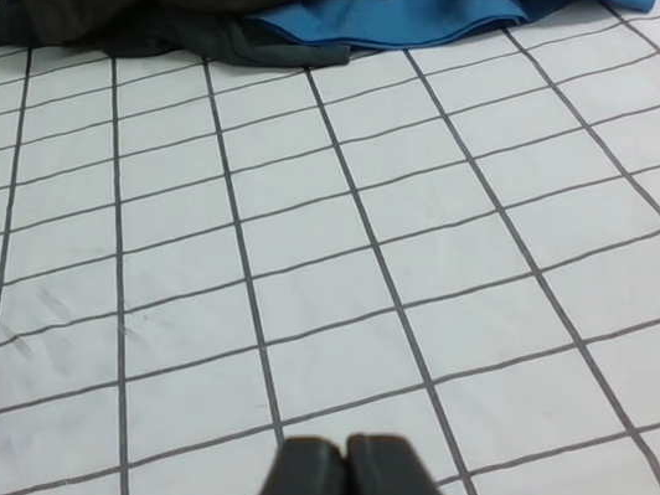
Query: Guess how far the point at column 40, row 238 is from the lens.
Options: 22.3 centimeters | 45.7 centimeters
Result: 45.7 centimeters
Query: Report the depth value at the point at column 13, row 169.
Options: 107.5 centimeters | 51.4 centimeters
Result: 51.4 centimeters
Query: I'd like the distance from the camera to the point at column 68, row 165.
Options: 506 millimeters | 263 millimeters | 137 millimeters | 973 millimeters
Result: 506 millimeters
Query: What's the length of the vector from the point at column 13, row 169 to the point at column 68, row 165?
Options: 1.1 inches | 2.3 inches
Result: 1.1 inches
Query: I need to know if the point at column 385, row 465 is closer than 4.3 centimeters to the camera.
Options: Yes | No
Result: No
